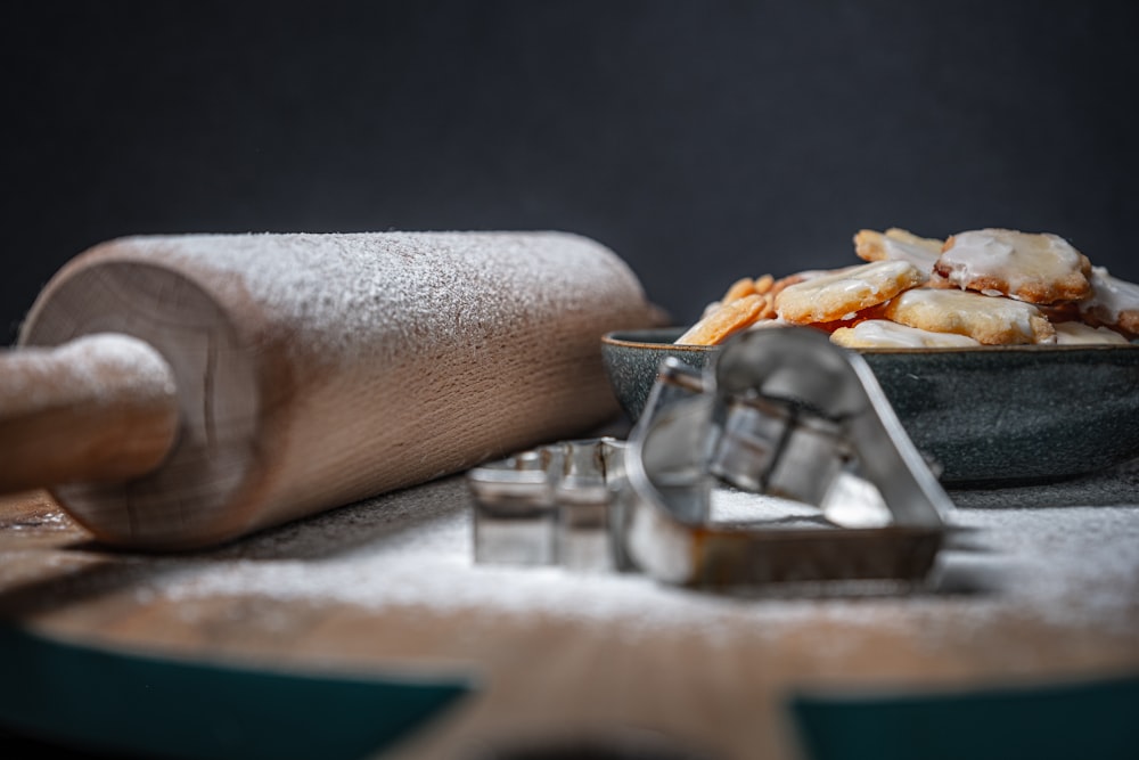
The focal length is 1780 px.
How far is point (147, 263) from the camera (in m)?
0.424
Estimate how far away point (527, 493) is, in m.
0.407
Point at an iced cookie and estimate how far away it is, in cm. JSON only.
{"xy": [972, 316], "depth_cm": 48.6}
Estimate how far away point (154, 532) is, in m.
0.426
